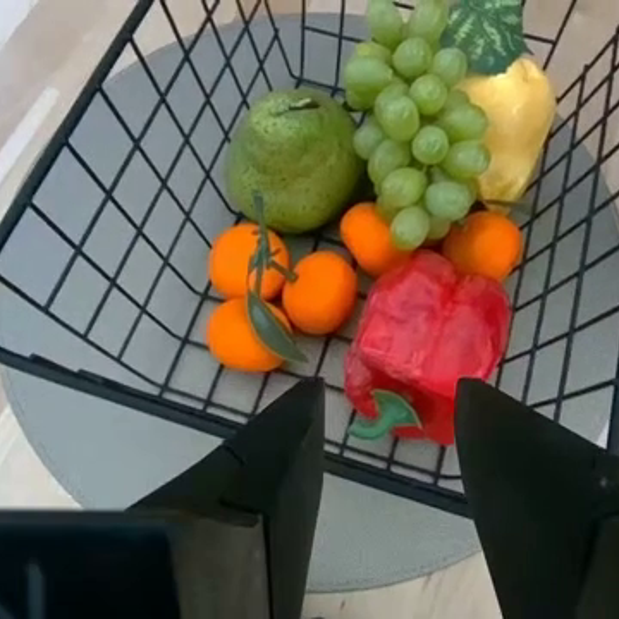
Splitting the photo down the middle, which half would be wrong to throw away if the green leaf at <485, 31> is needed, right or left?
Right
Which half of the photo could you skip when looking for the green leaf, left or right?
Left
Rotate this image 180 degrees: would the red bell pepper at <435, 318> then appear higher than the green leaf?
Yes
